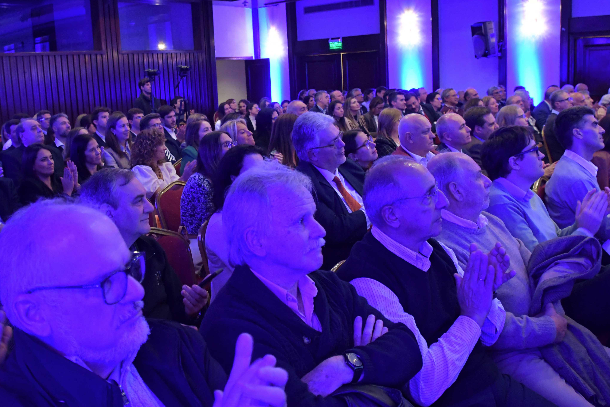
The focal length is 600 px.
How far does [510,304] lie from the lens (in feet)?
7.73

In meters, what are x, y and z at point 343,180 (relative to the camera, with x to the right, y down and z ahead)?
(0.25, -0.15, 3.95)

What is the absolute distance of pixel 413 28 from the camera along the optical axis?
13.6 metres

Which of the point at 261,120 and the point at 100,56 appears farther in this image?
the point at 100,56

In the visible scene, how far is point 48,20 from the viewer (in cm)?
1093

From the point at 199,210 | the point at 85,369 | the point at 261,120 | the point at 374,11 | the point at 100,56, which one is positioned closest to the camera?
the point at 85,369

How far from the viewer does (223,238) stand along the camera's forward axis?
2.65 m

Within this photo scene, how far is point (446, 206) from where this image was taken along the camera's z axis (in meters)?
2.24

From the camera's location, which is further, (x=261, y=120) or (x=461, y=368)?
(x=261, y=120)

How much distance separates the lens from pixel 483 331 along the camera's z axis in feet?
6.77

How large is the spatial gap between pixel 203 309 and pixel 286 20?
13529 mm

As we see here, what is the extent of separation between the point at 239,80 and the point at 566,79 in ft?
26.3

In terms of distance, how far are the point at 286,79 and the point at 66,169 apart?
11.6m

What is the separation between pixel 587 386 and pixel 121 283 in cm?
170

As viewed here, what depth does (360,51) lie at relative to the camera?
14.2 m

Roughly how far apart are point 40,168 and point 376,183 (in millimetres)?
3066

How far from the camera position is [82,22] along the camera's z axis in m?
11.4

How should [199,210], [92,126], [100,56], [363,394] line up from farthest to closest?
[100,56], [92,126], [199,210], [363,394]

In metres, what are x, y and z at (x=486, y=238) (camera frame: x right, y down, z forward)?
(0.73, 0.14, 2.50)

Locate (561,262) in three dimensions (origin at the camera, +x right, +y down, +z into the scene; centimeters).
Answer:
(98, 23, 238)

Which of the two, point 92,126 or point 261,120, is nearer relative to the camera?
point 261,120

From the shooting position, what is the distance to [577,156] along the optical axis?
11.3 feet

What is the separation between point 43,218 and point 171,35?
42.0ft
